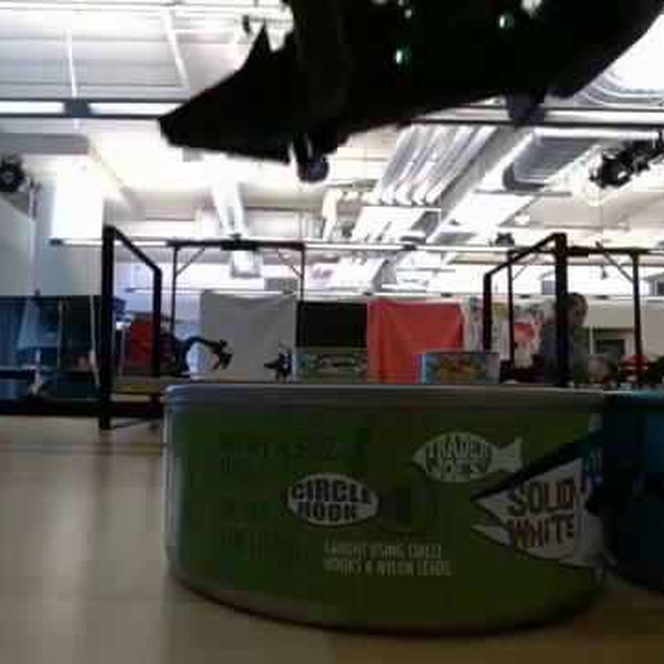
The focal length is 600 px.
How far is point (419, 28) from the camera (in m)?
0.324
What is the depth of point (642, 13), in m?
0.329
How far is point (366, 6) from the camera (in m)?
0.323
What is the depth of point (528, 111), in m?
0.340
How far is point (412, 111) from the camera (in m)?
0.333
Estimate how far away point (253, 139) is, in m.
0.327
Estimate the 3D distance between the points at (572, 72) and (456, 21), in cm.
8.2
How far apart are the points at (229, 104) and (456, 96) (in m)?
0.128
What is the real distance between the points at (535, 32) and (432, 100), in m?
0.078
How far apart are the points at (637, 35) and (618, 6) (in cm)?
2.1
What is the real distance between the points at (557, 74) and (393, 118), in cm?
9.3
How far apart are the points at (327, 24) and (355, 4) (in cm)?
8.3
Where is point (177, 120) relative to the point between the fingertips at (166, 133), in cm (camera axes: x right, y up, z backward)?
0.9, 0.2, 1.6
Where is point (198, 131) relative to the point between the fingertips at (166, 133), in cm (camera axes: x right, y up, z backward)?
2.1, -0.5, 1.8
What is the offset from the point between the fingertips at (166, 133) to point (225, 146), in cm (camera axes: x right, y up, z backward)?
3.4, -0.4, -1.2
